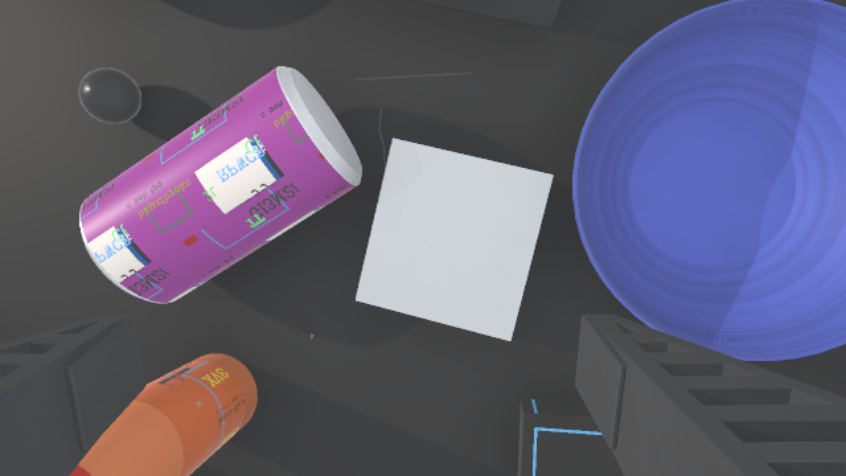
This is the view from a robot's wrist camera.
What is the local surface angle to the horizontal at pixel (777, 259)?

roughly 33°

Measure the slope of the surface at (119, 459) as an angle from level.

roughly 67°

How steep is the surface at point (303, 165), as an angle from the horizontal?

roughly 34°

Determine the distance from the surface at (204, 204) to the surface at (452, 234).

roughly 4.4 in

